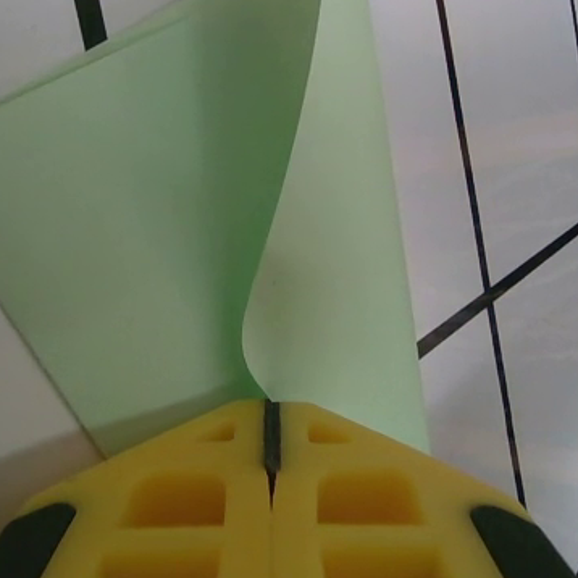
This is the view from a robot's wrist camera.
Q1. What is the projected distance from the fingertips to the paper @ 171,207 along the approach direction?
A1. 0.5 in.

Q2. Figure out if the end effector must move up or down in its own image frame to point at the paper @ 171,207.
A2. Up.

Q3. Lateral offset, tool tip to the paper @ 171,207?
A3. Left 0.6 in.

